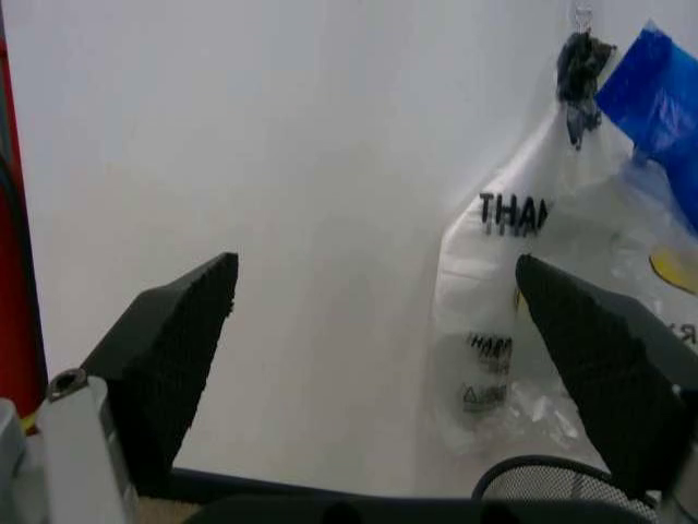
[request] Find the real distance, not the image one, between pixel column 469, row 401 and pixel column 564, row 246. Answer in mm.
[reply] 199 millimetres.
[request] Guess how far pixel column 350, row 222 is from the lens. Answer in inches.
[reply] 20.0 inches.
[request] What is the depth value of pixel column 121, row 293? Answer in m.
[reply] 0.552 metres.
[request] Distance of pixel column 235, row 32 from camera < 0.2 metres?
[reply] Nope.
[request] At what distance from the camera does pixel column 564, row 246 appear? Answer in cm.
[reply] 46.5 centimetres.
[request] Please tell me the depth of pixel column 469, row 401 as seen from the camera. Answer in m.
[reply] 0.486 metres.
